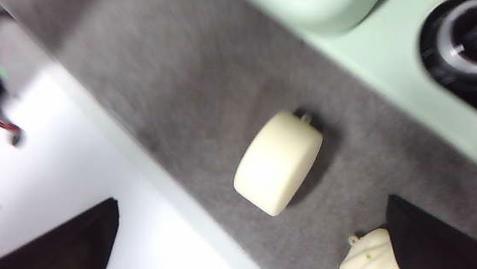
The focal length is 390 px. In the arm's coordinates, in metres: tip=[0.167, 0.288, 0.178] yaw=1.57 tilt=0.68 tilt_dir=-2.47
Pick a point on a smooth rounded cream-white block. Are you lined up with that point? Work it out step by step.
Smooth rounded cream-white block: pixel (277, 164)
Spot straight below the gripper: (351, 191)
Error right in the picture ≈ -0.035 m
Error up in the picture ≈ 0.017 m
Picture right, in the arm's axes = (cos(yaw), sin(yaw)) = (cos(1.57), sin(1.57)) = (0.001, 1.000)
Picture up, in the arm's axes = (-sin(yaw), cos(yaw)) = (-1.000, 0.001)
Move = error right · picture right + error up · picture up = -0.035 · (0.001, 1.000) + 0.017 · (-1.000, 0.001) = (-0.017, -0.035) m
Goal = tip + move = (0.167, 0.288) + (-0.017, -0.035) = (0.150, 0.253) m
Distance to move = √((-0.017)² + (-0.035)²) = 0.039 m
Lined up (within 0.02 m)? 0.039 ≥ 0.02, so no
